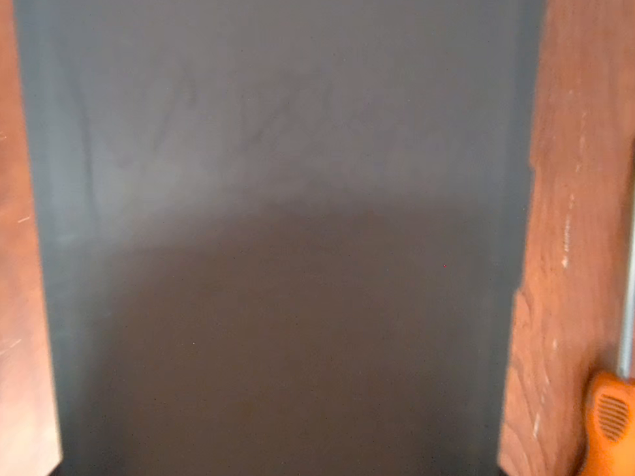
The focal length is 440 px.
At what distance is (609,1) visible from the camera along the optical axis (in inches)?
7.86

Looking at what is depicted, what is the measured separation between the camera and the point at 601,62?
203mm

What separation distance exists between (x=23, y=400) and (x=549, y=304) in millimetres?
236

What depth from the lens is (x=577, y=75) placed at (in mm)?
202

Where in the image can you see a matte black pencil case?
[285, 89]

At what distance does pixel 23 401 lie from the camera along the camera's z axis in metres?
0.181

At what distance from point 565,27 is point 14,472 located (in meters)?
0.300

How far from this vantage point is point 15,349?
178mm

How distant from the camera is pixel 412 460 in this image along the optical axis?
2.65 inches

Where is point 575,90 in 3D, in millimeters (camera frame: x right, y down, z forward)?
(114, -62, 203)

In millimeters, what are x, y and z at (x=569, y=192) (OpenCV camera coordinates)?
(113, -20, 210)

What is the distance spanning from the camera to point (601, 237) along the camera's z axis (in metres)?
0.215

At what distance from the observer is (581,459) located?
0.744ft
